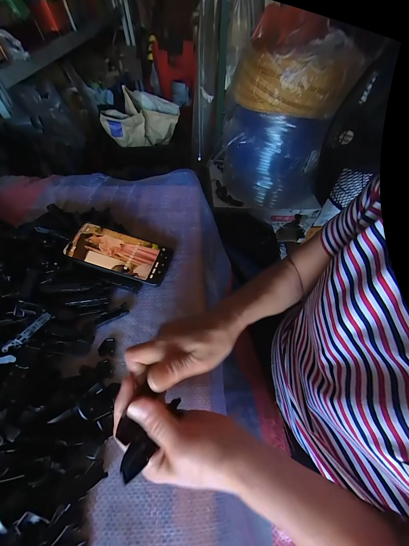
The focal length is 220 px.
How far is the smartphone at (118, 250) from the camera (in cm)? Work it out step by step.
Edge pixels: (71, 239), (168, 269)
Actual size across the line of sight ~ 16.7 cm
Size in pixels = sqrt((168 - 71)**2 + (269 - 239)**2) = 102 px
Depth = focal length * actual size / size in pixels = 220 * 16.7 / 102 = 36.0 cm
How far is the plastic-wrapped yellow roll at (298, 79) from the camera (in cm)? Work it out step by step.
Edge pixels: (231, 89), (365, 63)
Actual size across the line of sight ~ 40.1 cm
Size in pixels = sqrt((365 - 231)**2 + (89 - 63)**2) = 136 px
Depth = focal length * actual size / size in pixels = 220 * 40.1 / 136 = 64.9 cm
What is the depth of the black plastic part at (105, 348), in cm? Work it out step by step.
Edge pixels: (106, 338), (106, 356)
Actual size across the line of sight ~ 2.4 cm
Size in pixels = 356 - 338 = 18 px
Depth = focal length * actual size / size in pixels = 220 * 2.4 / 18 = 29.3 cm
